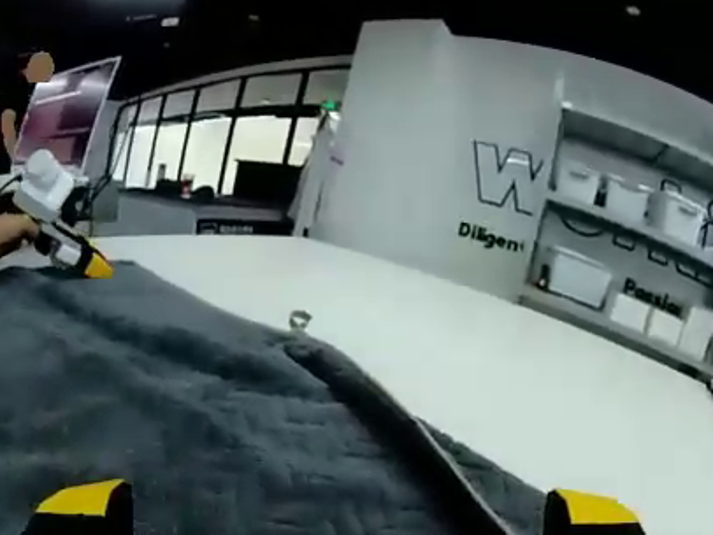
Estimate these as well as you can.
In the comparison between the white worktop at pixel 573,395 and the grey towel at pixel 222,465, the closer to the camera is the grey towel.
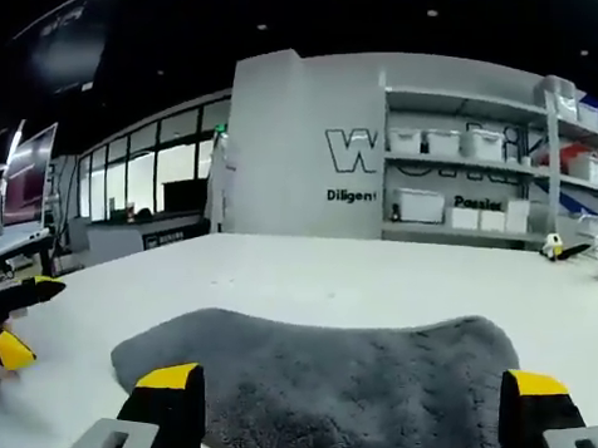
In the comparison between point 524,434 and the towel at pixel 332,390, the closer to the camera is point 524,434.
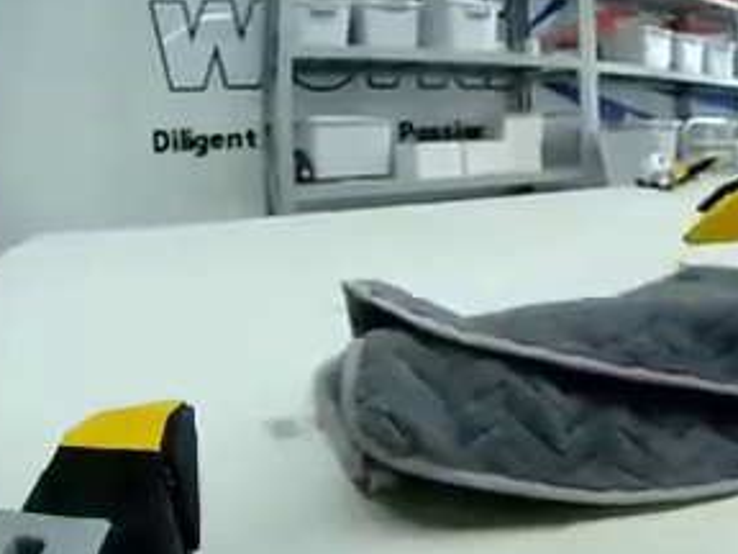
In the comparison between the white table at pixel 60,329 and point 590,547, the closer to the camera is point 590,547.
